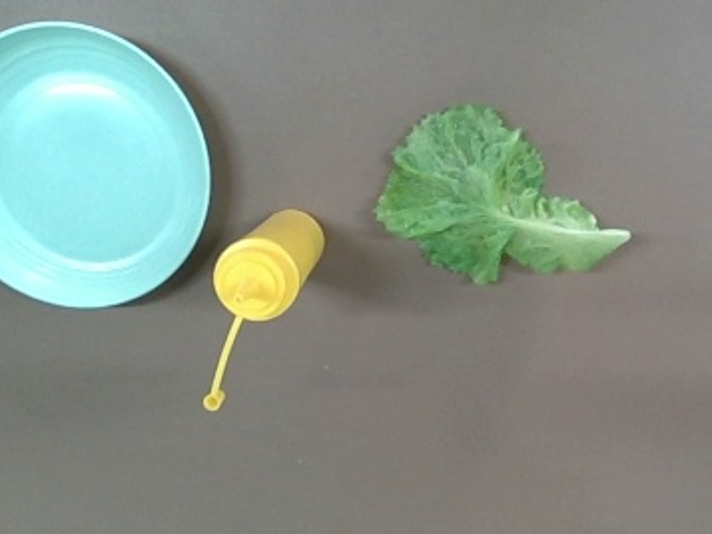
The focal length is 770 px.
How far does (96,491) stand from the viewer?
646mm

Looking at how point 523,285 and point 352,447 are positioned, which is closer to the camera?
point 523,285

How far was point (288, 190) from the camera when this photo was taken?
573 millimetres

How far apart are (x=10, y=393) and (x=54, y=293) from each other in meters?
0.105

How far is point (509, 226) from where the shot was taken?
535mm

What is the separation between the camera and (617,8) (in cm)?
51.7

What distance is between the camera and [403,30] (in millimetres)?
539

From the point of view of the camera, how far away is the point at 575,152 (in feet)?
1.774

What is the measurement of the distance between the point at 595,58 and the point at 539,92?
4.5 cm

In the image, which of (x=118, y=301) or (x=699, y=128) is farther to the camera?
(x=118, y=301)

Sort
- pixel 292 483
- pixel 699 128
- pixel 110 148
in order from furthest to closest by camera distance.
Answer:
pixel 292 483 > pixel 110 148 > pixel 699 128

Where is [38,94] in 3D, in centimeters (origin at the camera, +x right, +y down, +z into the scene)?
(-22.2, -12.2, 57.3)

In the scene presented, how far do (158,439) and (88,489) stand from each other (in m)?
0.076

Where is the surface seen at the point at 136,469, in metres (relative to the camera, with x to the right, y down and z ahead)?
(-0.174, 0.163, 0.637)

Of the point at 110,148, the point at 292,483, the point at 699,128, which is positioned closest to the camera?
the point at 699,128

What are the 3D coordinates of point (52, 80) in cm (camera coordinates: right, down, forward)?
(-21.1, -13.1, 56.9)

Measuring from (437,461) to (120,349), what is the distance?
0.857 feet

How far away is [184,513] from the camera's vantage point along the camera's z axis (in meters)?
0.640

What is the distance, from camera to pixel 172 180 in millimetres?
573

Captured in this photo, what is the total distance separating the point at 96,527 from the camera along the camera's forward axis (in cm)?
65.3

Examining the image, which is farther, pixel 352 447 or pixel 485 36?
pixel 352 447

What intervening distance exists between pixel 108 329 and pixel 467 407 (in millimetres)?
283
